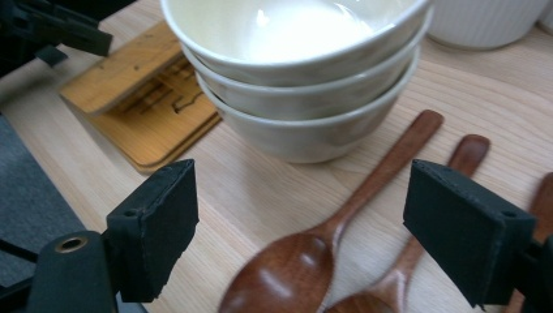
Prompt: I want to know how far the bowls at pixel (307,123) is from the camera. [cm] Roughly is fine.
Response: 12

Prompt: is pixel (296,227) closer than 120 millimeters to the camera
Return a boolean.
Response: False

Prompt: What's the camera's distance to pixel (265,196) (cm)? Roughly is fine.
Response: 18

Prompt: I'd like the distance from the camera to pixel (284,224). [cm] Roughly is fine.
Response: 17

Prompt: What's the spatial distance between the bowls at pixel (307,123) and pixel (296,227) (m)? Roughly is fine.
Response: 0.07

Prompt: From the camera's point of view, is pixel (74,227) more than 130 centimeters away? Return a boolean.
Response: False

